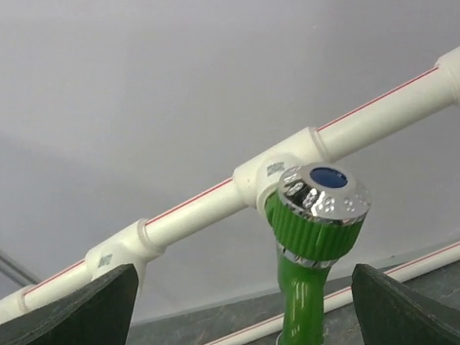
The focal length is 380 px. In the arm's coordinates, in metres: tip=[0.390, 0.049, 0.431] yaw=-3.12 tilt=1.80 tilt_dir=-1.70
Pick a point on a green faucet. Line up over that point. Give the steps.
Green faucet: pixel (304, 268)
Spot straight below the gripper: (289, 326)
Gap right in the picture ≈ 0.018 m
Gap up in the picture ≈ 0.010 m
Picture right, in the arm's axes = (cos(yaw), sin(yaw)) = (cos(-3.12), sin(-3.12)) = (-1.000, -0.022)
Picture up, in the arm's axes = (-sin(yaw), cos(yaw)) = (0.022, -1.000)
Move = gap right · picture right + gap up · picture up = 0.018 · (-1.000, -0.022) + 0.010 · (0.022, -1.000) = (-0.018, -0.010) m
New position = tip + move = (0.390, 0.049) + (-0.018, -0.010) = (0.372, 0.039) m
Distance to move = √((-0.018)² + (-0.010)²) = 0.021 m
Lined up before the move (within 0.02 m)? 0.021 ≥ 0.02, so no
